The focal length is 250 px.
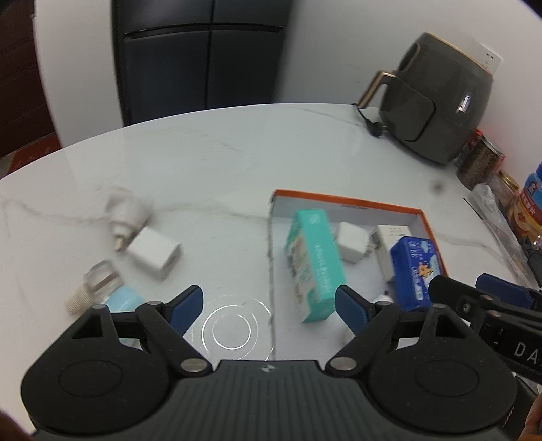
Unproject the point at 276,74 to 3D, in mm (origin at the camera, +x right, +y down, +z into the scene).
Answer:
(33, -887, 1233)

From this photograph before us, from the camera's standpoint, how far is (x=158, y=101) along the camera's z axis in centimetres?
104.0

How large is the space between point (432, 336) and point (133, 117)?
136.0 centimetres

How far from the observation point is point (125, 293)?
0.203 metres

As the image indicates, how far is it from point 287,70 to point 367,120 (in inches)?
36.59

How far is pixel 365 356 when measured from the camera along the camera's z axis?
6.4 centimetres

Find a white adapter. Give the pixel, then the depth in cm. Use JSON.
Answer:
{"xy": [154, 253], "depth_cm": 25.0}

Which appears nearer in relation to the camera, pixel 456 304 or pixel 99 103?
pixel 456 304

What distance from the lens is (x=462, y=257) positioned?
364 mm

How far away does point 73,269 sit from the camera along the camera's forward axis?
9.49 inches

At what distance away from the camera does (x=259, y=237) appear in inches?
12.43

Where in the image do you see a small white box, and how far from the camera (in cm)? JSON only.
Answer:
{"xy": [389, 234], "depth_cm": 31.7}

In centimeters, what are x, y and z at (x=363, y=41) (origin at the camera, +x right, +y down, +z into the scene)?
(37.2, -76.2, 75.0)

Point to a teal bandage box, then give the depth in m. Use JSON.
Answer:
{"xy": [314, 265], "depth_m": 0.223}

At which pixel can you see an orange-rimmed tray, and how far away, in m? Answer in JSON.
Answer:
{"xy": [345, 204], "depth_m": 0.318}

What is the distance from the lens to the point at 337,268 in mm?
223

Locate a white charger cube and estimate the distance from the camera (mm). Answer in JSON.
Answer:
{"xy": [352, 241], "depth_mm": 298}

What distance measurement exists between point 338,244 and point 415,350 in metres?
0.239

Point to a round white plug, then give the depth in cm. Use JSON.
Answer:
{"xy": [124, 217], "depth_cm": 25.3}

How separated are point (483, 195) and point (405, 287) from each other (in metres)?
0.414

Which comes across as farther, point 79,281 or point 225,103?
point 225,103

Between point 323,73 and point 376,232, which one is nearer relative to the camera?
point 376,232

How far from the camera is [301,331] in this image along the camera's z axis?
0.829ft
